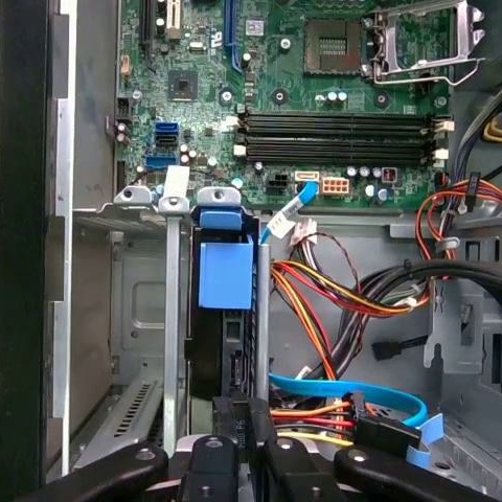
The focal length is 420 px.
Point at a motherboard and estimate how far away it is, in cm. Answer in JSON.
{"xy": [252, 93], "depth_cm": 30.4}
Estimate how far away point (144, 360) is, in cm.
32.0
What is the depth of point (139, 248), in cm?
31.9
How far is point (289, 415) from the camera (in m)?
0.165
